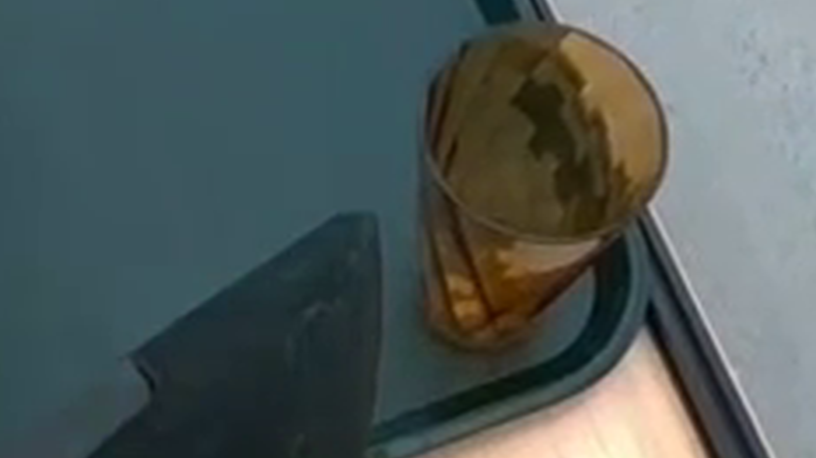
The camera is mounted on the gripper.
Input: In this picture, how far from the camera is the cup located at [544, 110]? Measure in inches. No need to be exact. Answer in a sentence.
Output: The distance from the camera to the cup located at [544, 110] is 17 inches.
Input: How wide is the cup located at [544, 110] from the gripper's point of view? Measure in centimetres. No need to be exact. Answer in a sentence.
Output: A gripper closing on the cup located at [544, 110] needs an opening of about 8 centimetres.
